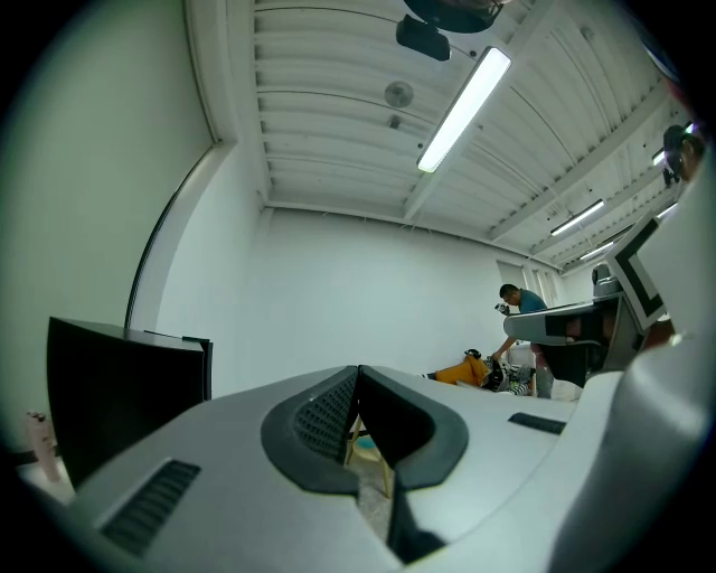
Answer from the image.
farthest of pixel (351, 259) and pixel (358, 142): Pixel (351, 259).
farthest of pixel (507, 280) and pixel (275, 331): Pixel (507, 280).
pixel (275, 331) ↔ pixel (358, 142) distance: 7.2 ft.
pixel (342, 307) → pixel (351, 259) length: 2.1 ft.
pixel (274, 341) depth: 5.4 ft.
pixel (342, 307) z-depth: 6.3 ft.
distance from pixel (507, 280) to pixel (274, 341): 13.6 ft.
